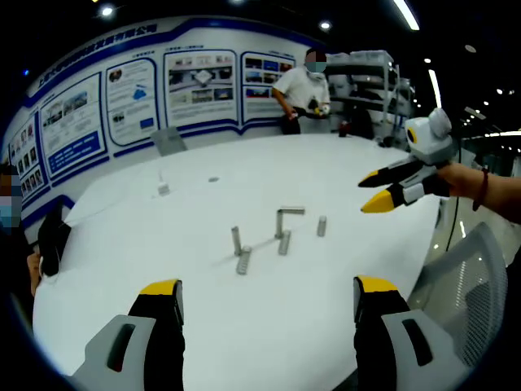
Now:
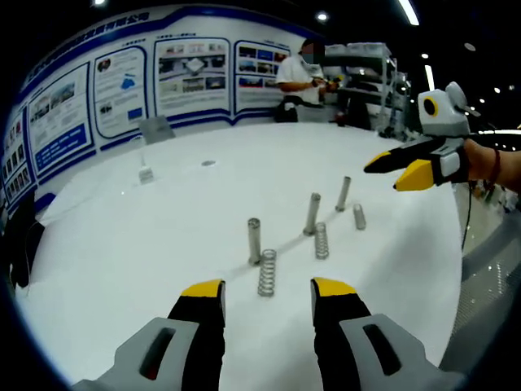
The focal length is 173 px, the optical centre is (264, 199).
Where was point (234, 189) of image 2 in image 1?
[231, 203]
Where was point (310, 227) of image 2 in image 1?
[279, 233]
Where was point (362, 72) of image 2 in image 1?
[367, 79]
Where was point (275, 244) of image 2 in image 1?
[253, 243]
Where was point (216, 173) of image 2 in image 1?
[219, 189]
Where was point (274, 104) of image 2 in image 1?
[280, 114]
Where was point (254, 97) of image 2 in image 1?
[261, 107]
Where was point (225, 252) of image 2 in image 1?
[220, 247]
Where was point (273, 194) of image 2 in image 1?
[259, 207]
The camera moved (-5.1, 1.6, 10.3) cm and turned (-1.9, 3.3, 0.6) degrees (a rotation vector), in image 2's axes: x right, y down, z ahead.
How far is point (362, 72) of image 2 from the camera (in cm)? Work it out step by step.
Same point in image 1: (367, 79)
Lens distortion: too large to triangulate
Depth ≈ 249.4 cm
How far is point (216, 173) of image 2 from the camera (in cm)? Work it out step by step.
Same point in image 1: (219, 189)
Lens distortion: small
With the camera's turn undone = (219, 189) rotated by (1.9, -3.3, -0.6) degrees = (208, 184)
Parallax in y = 184 − 173 = 11 px
Pixels from centre = 184 − 199 = -15 px
Depth = (focal length × move down − pixels from centre × move ahead) / parallax = (173 × 1.6 − (-15) × 10.3) / 11 = (276.8 − (-154.5)) / 11 = 431.3 / 11 = 39.2 cm
